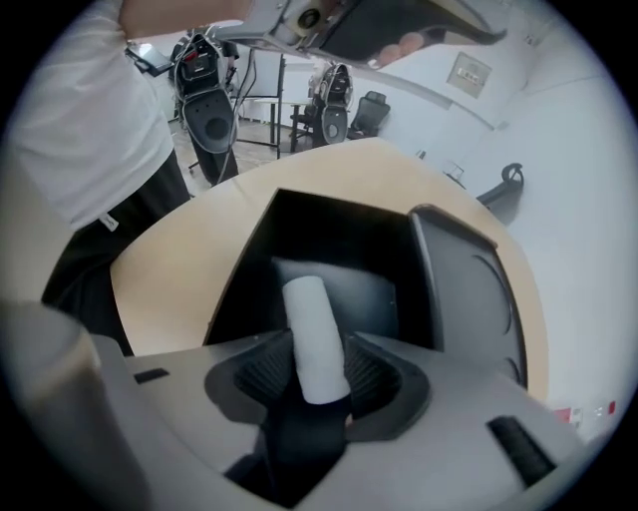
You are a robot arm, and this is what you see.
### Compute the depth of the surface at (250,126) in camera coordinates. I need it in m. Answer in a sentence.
Along the camera's viewing axis, the surface at (250,126) is 2.21 meters out.

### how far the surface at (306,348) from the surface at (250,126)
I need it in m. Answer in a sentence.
The surface at (306,348) and the surface at (250,126) sit about 3.56 meters from each other.

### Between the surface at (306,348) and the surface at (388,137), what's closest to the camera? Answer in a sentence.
Looking at the surface at (306,348) and the surface at (388,137), what sits nearer the lens is the surface at (306,348).

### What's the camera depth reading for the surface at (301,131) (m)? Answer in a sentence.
From the lens, the surface at (301,131) is about 2.03 meters away.

